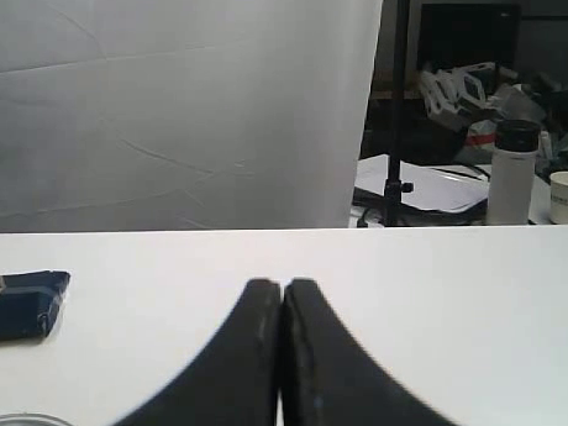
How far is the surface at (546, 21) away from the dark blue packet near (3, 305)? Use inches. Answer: They're about 165.4 in apart.
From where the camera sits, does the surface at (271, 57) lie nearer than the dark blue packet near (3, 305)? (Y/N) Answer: N.
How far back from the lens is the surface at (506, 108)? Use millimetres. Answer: Depth: 4011 mm.
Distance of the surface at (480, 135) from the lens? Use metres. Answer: About 3.725 m.
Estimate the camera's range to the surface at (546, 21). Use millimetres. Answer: Roughly 3999 mm.
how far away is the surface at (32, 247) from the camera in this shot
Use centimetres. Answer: Depth: 69.2 cm.
